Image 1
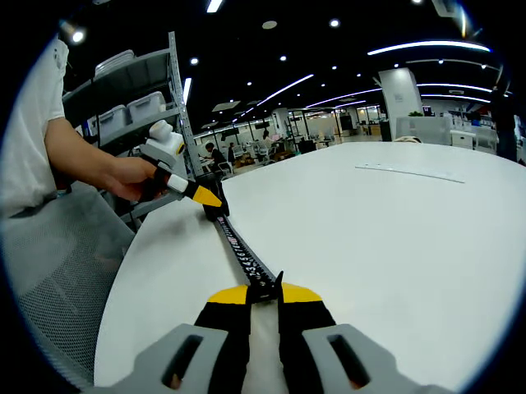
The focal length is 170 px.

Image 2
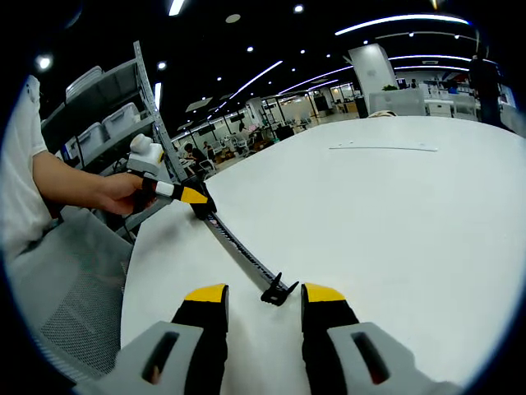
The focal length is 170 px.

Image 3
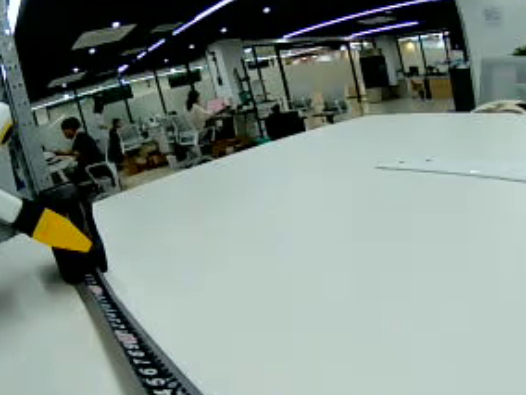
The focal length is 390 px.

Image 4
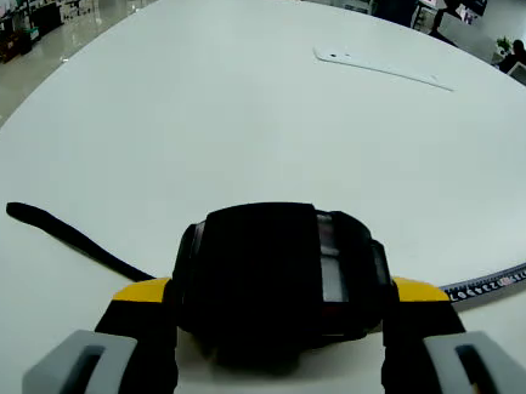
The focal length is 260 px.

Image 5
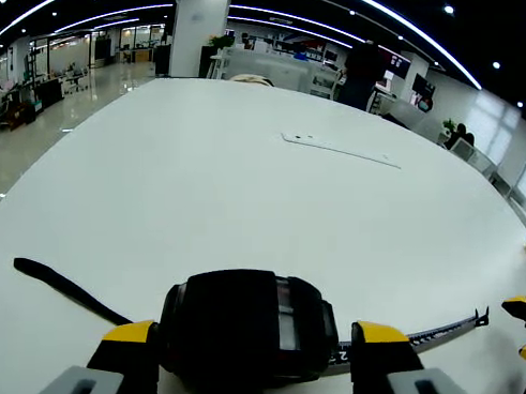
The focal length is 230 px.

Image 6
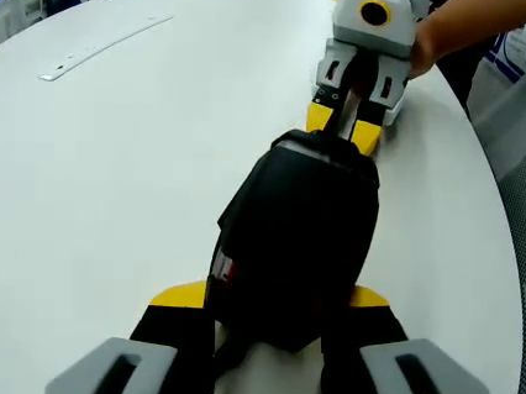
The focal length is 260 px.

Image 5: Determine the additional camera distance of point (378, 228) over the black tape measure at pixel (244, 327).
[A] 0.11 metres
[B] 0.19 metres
B
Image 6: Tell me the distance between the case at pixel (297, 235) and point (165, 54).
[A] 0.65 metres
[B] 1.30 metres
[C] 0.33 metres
C
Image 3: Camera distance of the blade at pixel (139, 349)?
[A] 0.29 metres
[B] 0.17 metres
B
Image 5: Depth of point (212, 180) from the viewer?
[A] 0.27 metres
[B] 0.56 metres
A
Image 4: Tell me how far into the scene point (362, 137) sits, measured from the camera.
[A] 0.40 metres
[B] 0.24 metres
B
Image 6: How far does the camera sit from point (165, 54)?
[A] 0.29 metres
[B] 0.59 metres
A
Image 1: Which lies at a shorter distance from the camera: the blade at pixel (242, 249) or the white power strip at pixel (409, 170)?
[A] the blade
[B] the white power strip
A
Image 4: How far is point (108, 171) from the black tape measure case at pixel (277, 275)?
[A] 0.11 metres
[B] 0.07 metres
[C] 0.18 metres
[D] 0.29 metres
C
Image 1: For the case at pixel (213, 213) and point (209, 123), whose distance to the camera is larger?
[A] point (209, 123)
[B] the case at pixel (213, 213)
A
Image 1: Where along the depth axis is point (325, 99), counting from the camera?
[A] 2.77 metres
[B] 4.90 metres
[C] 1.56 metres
B
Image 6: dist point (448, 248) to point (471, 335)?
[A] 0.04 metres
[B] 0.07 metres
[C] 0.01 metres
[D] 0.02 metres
B
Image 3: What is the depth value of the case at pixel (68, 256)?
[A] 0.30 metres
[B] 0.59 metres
A
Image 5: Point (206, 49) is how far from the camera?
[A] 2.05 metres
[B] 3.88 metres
B
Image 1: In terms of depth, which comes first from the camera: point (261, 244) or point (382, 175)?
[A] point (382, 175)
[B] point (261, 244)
B
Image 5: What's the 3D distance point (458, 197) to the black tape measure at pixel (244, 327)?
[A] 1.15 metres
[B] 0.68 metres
B
